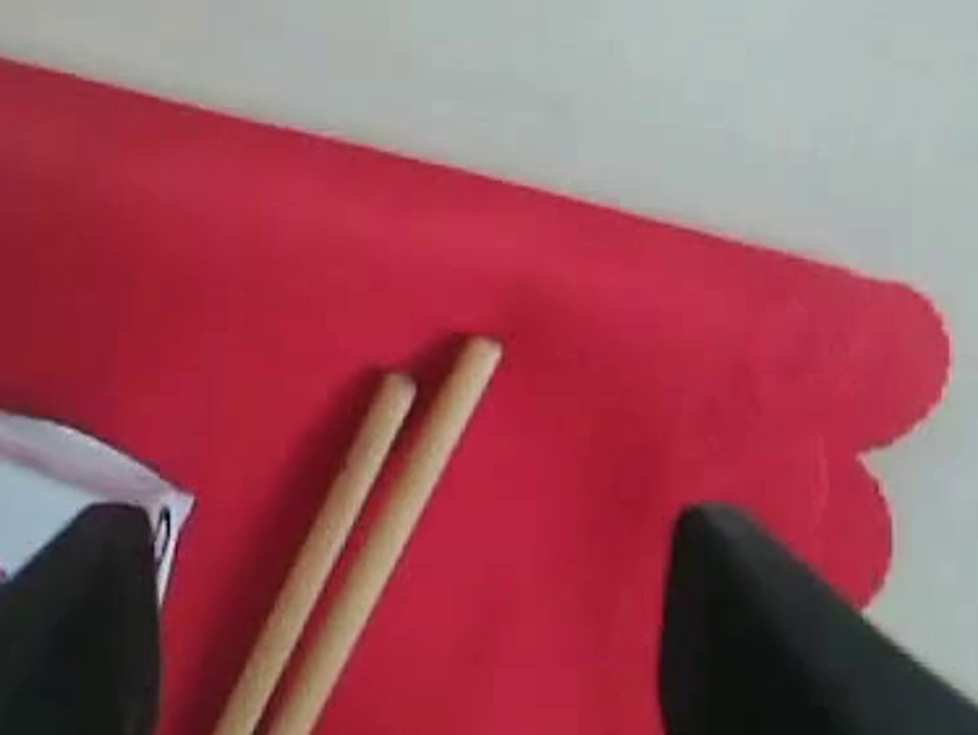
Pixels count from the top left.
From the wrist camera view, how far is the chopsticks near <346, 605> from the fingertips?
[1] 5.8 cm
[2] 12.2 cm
[2]
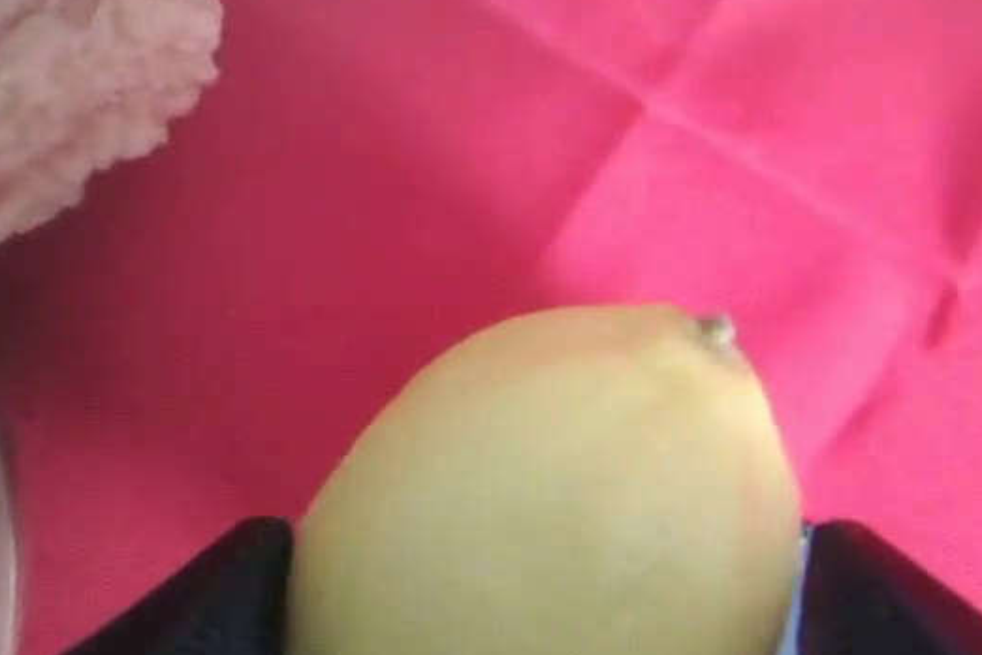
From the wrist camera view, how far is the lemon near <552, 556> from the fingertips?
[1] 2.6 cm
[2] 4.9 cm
[1]
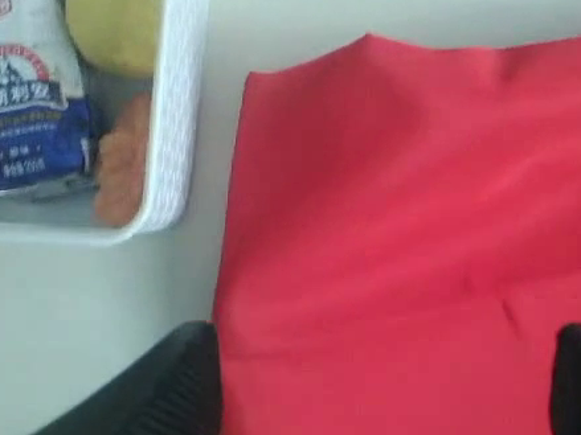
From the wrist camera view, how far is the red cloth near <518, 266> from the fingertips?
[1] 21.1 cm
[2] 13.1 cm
[1]
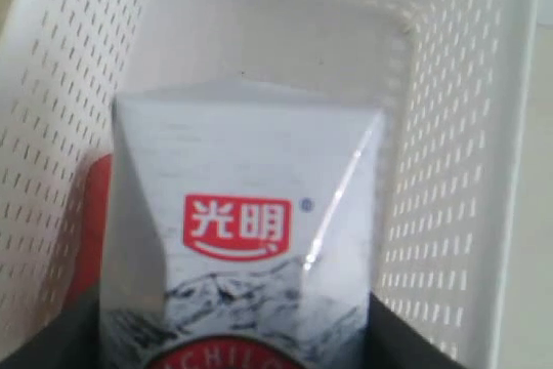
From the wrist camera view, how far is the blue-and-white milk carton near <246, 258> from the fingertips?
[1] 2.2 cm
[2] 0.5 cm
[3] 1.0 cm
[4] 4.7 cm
[4]
